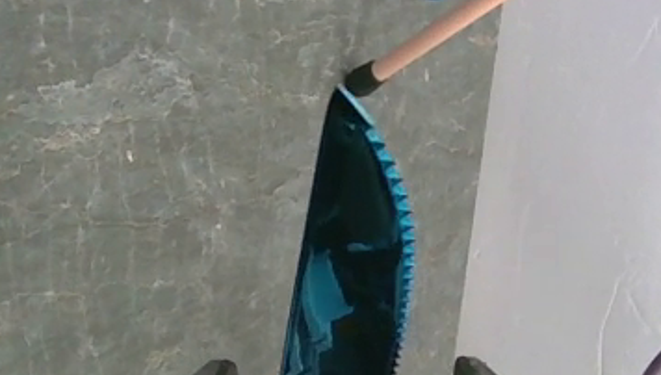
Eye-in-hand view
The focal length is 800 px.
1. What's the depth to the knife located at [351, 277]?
About 0.16 m
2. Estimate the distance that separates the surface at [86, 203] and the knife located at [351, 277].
About 0.24 m
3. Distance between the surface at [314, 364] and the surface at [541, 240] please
About 0.66 m
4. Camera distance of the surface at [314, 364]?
About 0.17 m
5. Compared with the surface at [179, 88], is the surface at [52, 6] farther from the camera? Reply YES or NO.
NO
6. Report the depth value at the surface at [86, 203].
About 0.38 m
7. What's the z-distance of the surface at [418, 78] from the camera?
About 0.66 m
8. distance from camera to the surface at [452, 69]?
About 0.71 m
